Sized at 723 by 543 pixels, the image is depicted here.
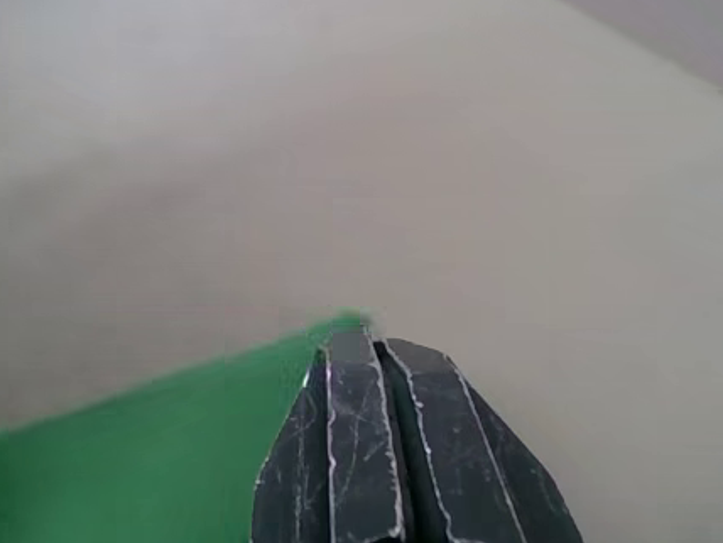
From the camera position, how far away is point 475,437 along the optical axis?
0.068 metres

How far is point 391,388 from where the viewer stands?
76 mm

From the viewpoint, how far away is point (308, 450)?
68 mm

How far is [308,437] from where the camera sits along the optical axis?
0.229ft
